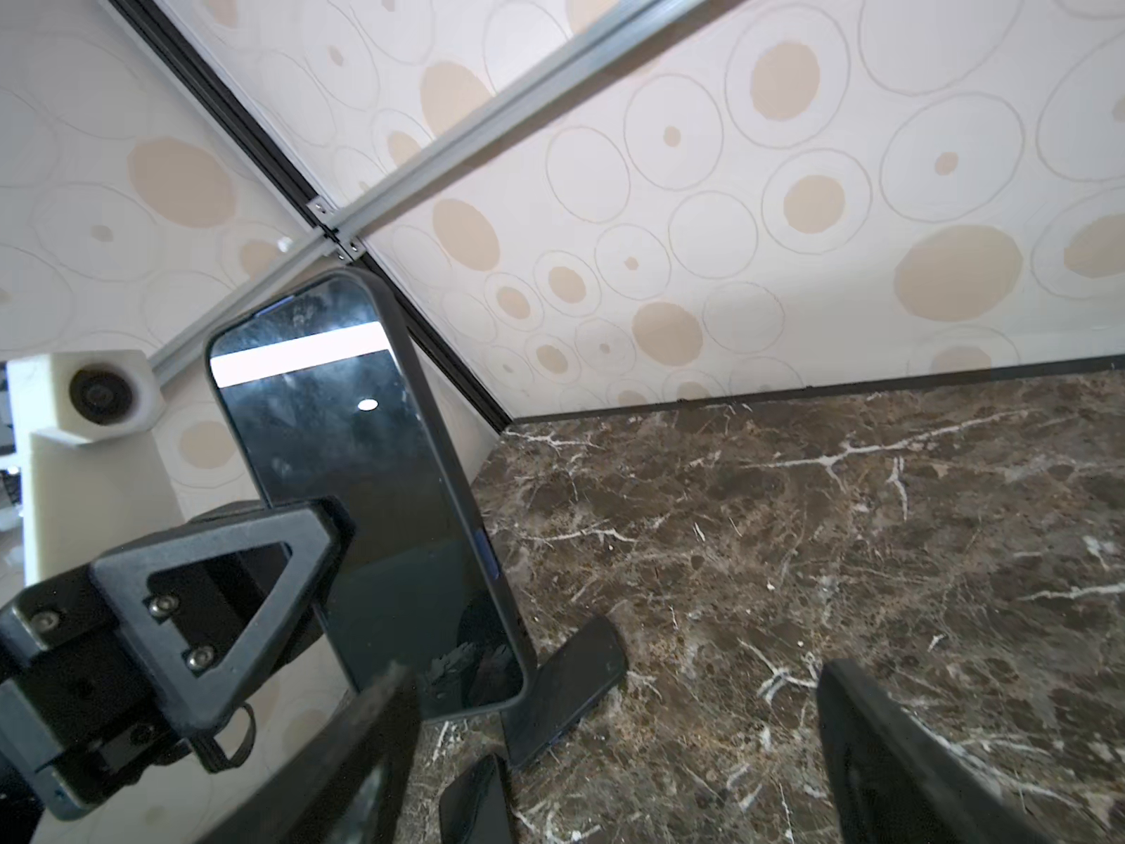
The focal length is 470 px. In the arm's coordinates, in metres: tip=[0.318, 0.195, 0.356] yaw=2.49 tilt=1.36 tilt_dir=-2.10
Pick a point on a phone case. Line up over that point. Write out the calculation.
Phone case: at (459, 498)
Spot straight below the gripper: below the picture
Gap right in the picture ~ -0.058 m
Gap up in the picture ~ 0.066 m
Picture right, in the arm's axes = (cos(yaw), sin(yaw)) = (cos(2.49), sin(2.49)) = (-0.795, 0.606)
Picture up, in the arm's axes = (-sin(yaw), cos(yaw)) = (-0.606, -0.795)
Move = gap right * picture right + gap up * picture up = -0.058 * (-0.795, 0.606) + 0.066 * (-0.606, -0.795) = (0.006, -0.088) m
New position = tip + move = (0.318, 0.195) + (0.006, -0.088) = (0.324, 0.107) m
Distance to move = sqrt(0.006**2 + (-0.088)**2) = 0.088 m
Lined up to begin with (within 0.02 m)? 0.088 >= 0.02, so no
